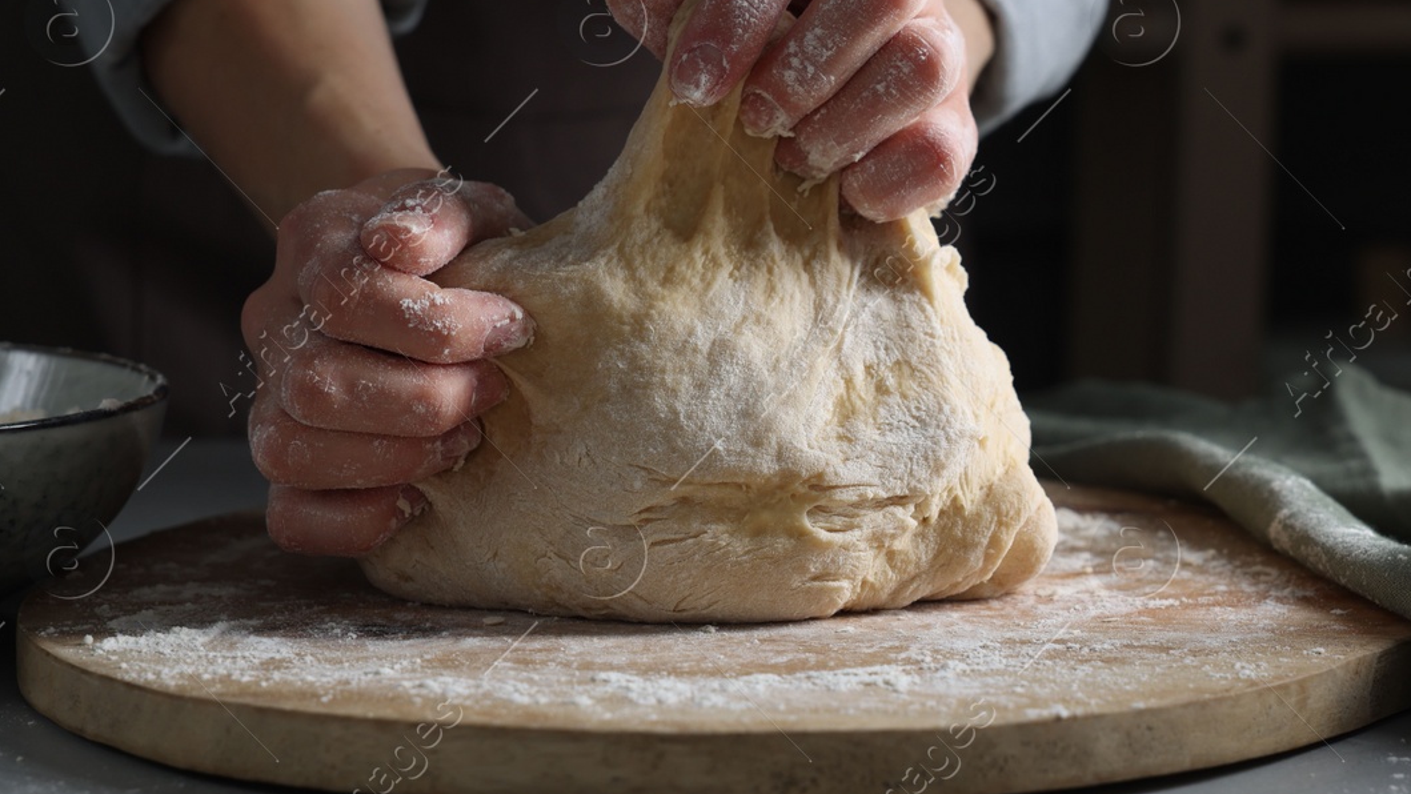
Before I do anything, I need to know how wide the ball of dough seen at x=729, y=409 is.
It's about 19.1 centimetres across.
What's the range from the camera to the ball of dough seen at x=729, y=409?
About 89.6 centimetres.
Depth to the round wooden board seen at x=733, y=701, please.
Maybe 79.4 centimetres.
